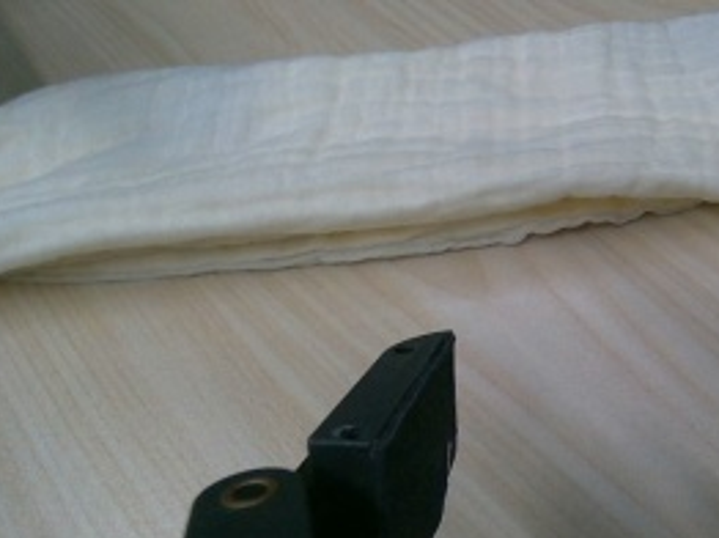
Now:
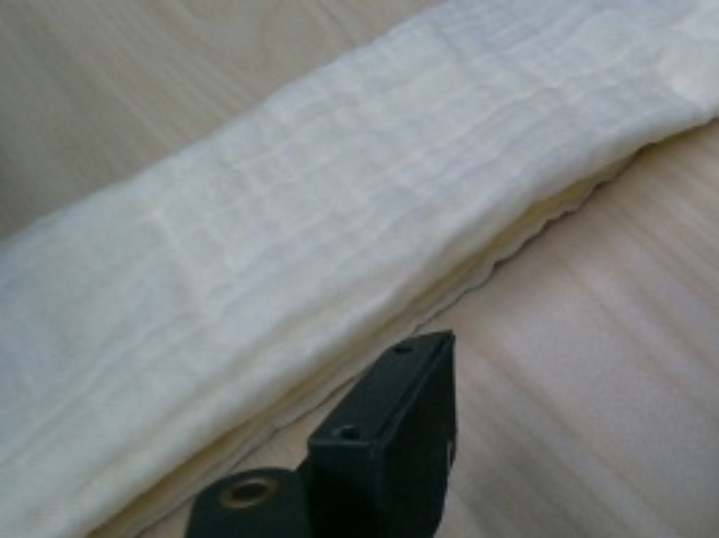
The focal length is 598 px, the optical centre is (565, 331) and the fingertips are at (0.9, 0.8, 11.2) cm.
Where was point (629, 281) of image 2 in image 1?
[617, 306]
